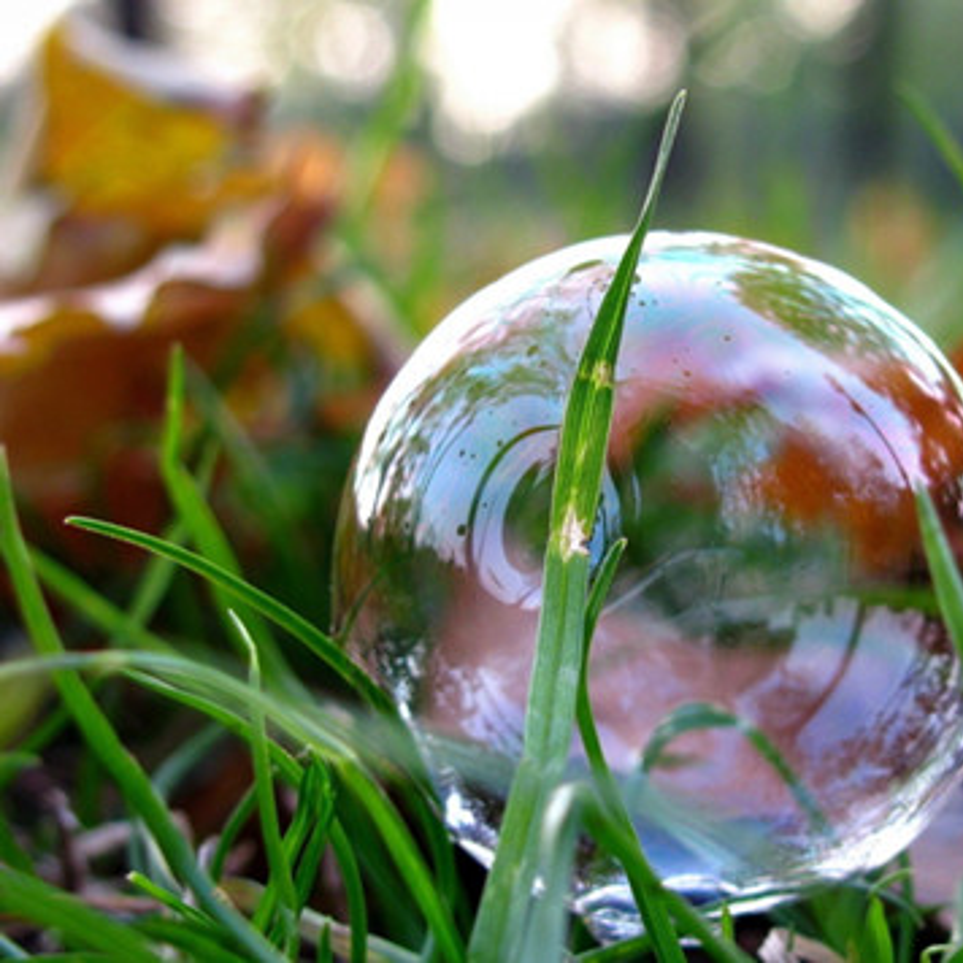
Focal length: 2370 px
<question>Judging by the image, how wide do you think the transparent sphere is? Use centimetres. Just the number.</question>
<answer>6.1</answer>
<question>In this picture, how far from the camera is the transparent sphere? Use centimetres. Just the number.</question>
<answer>20.5</answer>
